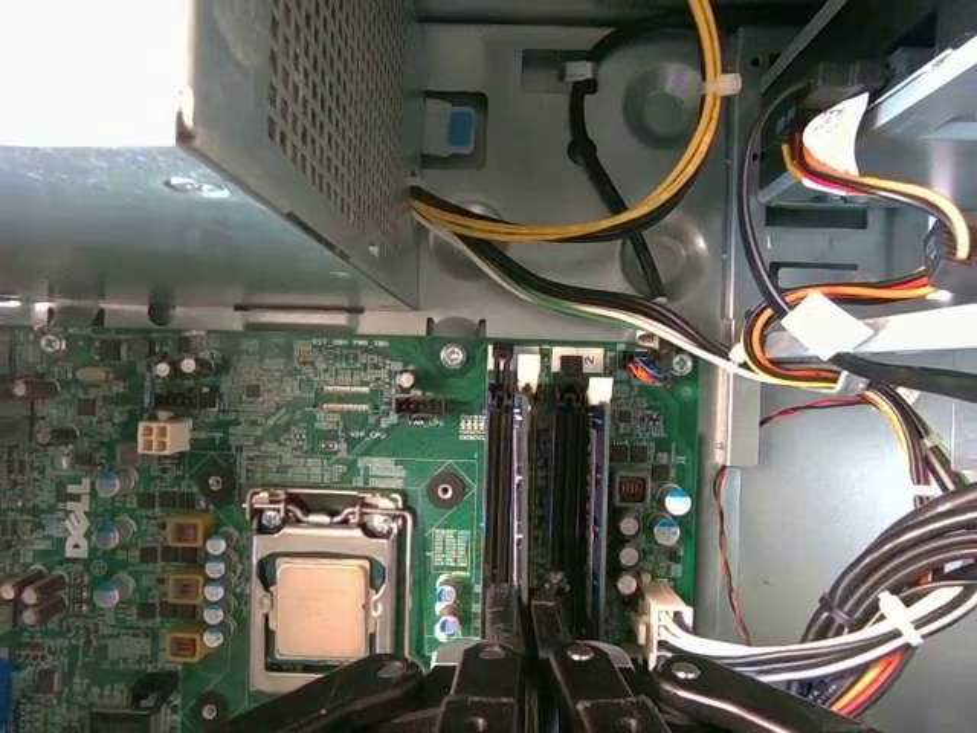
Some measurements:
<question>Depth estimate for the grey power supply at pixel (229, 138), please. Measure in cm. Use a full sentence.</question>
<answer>The distance between the lens and the grey power supply at pixel (229, 138) is 6.2 cm.</answer>
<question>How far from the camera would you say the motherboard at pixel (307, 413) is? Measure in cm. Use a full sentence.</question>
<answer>The motherboard at pixel (307, 413) appears at a camera distance of 19.5 cm.</answer>
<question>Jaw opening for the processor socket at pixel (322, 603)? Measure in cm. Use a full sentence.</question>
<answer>To grasp the processor socket at pixel (322, 603), the gripper must open about 3.1 cm.</answer>
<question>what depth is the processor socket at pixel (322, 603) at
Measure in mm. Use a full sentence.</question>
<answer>The distance from the camera to the processor socket at pixel (322, 603) is 190 mm.</answer>
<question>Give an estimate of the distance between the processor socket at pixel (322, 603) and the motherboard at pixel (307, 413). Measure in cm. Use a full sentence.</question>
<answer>The actual distance between the processor socket at pixel (322, 603) and the motherboard at pixel (307, 413) is close to 6.0 cm.</answer>
